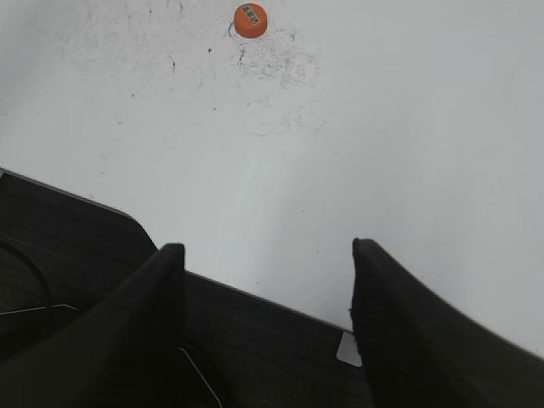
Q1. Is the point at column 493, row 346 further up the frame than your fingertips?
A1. No.

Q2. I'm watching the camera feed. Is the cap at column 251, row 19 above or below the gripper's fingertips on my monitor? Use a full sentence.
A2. The cap at column 251, row 19 appears above the gripper's fingertips in the photo.

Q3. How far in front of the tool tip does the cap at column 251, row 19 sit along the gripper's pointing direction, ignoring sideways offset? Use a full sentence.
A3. The approach depth from the fingertips to the cap at column 251, row 19 is about 29.7 cm.

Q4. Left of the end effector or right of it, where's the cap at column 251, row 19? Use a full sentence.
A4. In this image, the cap at column 251, row 19 sits on the gripper's left.

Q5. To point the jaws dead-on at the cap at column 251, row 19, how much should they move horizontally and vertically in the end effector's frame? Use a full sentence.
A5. The alignment correction needed for the cap at column 251, row 19 in the gripper's frame is 1.0 cm to the left and 5.6 cm up.

